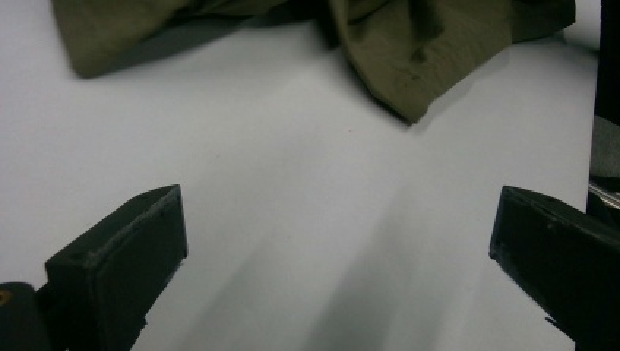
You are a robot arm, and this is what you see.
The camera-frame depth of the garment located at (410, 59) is 8.5 inches.
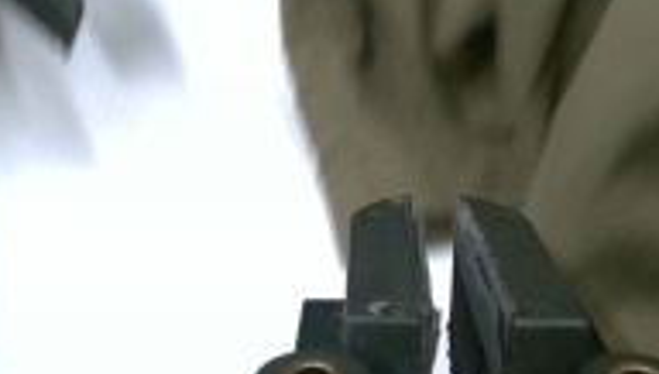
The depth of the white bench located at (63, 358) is 7.7 inches.
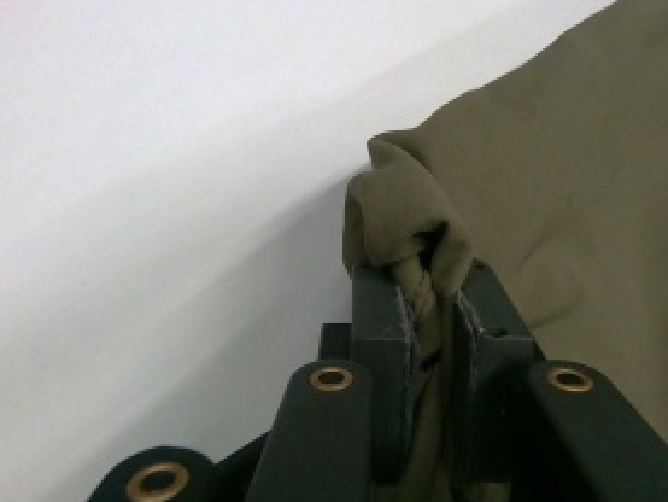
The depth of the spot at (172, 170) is 6.4 inches.
